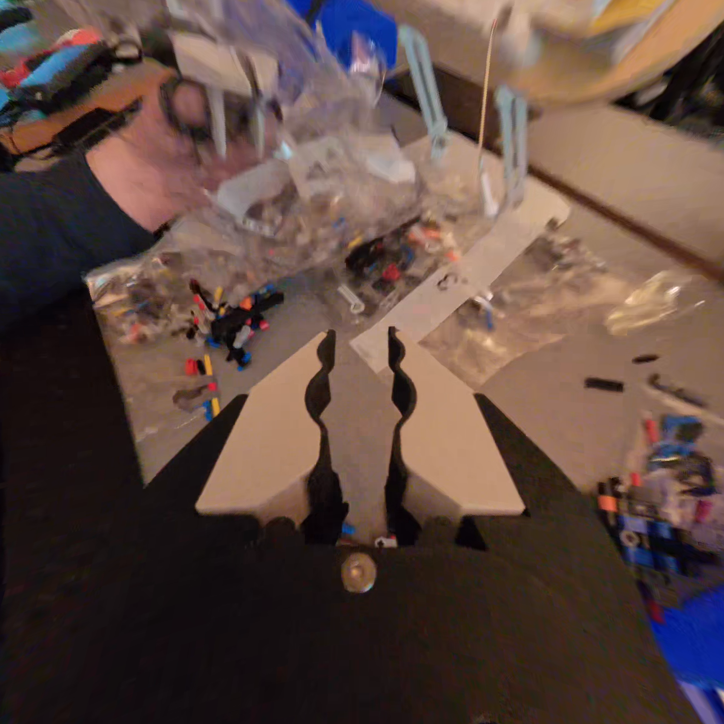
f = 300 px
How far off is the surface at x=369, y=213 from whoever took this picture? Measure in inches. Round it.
9 inches.
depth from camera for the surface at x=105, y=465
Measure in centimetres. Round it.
24 centimetres.
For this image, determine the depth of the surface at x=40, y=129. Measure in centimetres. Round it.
52 centimetres.
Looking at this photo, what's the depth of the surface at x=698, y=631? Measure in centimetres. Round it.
14 centimetres.
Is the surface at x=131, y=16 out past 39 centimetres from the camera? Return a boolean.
True
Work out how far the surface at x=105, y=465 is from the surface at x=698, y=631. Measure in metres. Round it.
0.37 metres.
